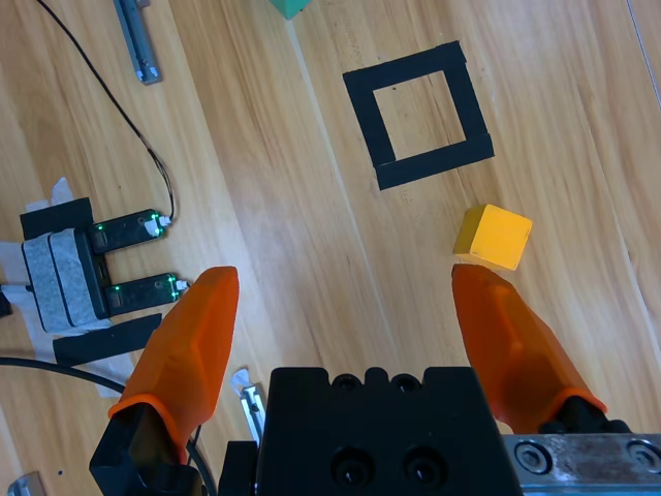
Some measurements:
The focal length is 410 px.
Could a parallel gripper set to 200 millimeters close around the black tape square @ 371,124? yes
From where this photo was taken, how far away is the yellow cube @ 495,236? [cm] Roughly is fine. 30 centimeters
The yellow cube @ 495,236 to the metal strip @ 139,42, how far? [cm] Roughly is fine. 31 centimeters
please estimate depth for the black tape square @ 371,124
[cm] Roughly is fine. 34 centimeters
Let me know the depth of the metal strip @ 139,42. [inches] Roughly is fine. 12 inches
